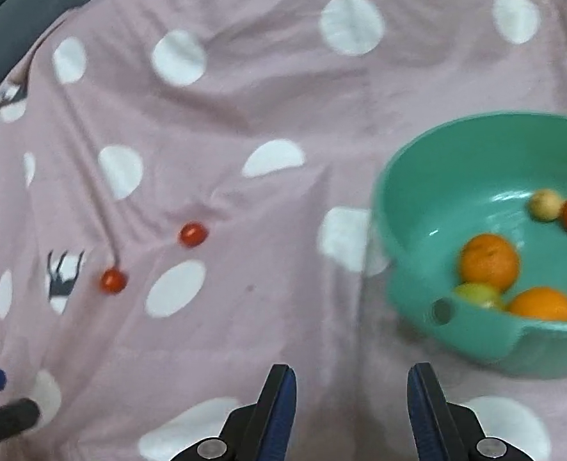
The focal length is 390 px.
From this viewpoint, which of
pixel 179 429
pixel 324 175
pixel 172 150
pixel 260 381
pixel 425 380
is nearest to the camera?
pixel 425 380

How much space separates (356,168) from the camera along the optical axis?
0.382 metres

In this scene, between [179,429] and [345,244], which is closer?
[179,429]

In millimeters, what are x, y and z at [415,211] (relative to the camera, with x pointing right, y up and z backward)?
(94, 14, -271)

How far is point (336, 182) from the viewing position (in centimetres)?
35.2

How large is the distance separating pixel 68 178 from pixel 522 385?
1.747 ft

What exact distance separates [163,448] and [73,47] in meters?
0.519

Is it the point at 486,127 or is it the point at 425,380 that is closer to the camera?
the point at 425,380

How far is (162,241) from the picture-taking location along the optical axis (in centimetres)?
44.8

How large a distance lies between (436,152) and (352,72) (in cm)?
18.6

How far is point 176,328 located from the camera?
33.0cm

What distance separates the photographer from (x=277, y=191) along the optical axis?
40.1 centimetres

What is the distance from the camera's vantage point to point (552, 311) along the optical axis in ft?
0.555

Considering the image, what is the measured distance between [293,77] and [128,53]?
0.220m

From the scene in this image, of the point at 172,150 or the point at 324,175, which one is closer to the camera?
the point at 324,175

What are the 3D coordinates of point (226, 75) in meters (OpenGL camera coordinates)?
(-0.070, 0.179, -0.429)

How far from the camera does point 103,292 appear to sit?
0.406 metres

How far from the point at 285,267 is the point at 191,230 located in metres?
0.135

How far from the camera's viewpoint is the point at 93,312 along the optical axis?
0.384 m

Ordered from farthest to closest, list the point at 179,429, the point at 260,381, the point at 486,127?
the point at 486,127
the point at 260,381
the point at 179,429

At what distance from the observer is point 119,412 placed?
26.3 centimetres

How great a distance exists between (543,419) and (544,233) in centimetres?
15.4

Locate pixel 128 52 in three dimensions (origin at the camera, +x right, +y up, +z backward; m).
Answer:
(-0.206, 0.229, -0.443)
